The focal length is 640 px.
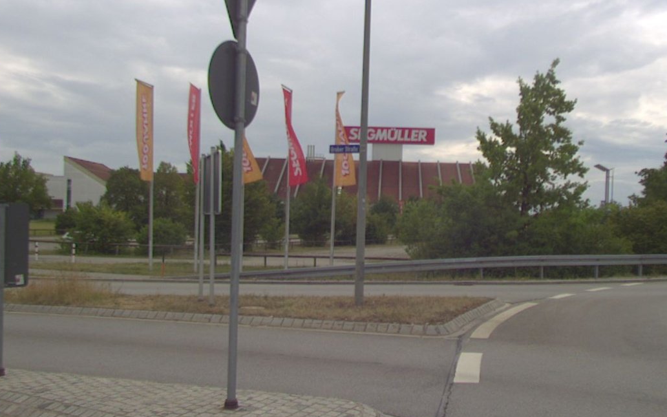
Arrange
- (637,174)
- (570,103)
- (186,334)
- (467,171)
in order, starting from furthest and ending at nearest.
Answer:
1. (637,174)
2. (467,171)
3. (570,103)
4. (186,334)

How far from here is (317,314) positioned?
34.0 ft

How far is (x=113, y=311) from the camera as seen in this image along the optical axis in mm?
11347

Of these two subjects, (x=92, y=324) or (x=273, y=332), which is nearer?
(x=273, y=332)

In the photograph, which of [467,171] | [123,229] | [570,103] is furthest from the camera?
[123,229]

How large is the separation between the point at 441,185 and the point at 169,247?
2135 centimetres

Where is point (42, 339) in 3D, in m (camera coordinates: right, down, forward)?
(-4.06, 1.79, 9.19)

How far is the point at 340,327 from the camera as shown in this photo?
9510 millimetres

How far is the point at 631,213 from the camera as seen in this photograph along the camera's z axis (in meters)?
38.3

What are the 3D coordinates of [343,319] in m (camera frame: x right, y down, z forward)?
(0.16, 1.65, 9.87)

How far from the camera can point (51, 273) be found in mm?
25335

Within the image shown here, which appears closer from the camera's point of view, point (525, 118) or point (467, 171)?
point (525, 118)

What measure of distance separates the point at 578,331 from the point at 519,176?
2238 centimetres

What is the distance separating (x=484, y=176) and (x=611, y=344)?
66.1 ft

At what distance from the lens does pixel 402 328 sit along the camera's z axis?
913 centimetres

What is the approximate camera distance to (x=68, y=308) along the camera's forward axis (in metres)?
11.8

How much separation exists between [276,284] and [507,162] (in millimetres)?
16509

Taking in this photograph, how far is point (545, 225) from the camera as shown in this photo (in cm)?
2943

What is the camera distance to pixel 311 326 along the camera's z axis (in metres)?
9.68

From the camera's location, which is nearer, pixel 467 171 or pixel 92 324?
pixel 92 324

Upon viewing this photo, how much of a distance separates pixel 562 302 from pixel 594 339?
5.32 metres

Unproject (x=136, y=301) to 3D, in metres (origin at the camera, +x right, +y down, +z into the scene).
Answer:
(-4.00, 1.85, 13.29)

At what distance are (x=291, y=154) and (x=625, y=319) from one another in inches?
751
